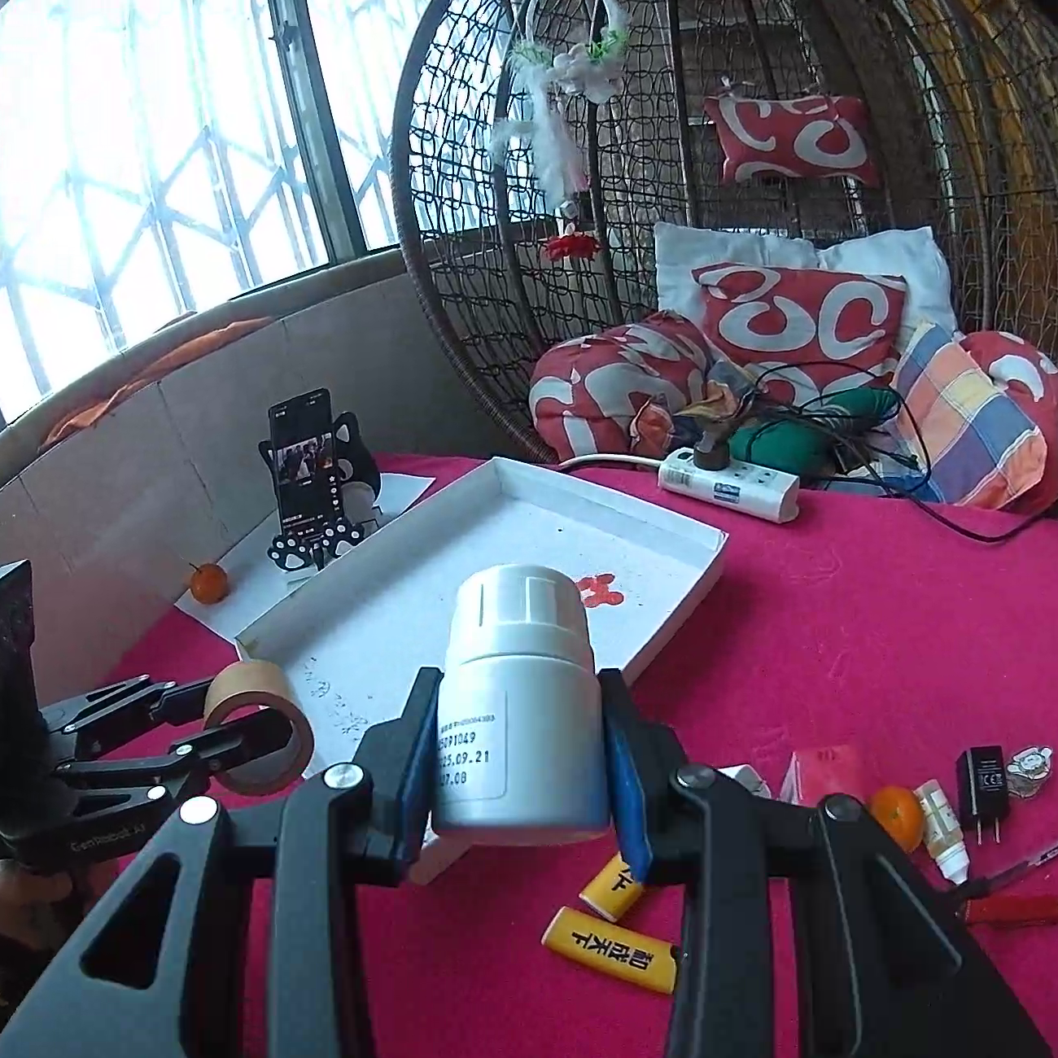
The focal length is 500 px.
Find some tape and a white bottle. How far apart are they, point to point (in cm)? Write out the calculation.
Tape: pixel (241, 684), depth ≈ 18.2 cm
White bottle: pixel (522, 744), depth ≈ 8.2 cm
Gap in the image plane ≈ 11.9 cm
Depth gap = 18.2 − 8.2 = 10.0 cm
Distance = √(gap in the image plane² + depth gap²) = √(11.9² + 10.0²) = 15.5 cm
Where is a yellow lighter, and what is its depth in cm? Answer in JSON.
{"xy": [621, 953], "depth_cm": 16.4}
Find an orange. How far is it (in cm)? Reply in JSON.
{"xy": [892, 806], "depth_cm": 16.1}
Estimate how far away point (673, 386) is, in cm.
58.5
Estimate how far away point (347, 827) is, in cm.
6.7
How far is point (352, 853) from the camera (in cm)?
6.2
